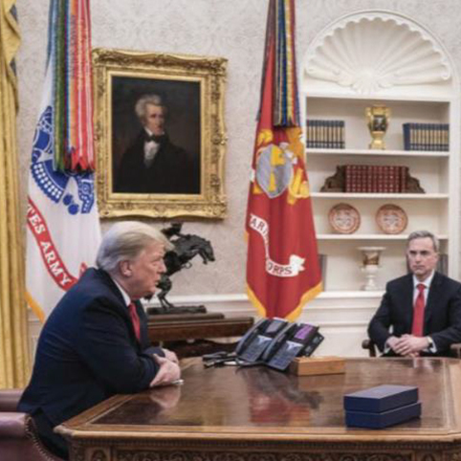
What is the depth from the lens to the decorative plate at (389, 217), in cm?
728.5
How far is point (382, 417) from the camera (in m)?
2.803
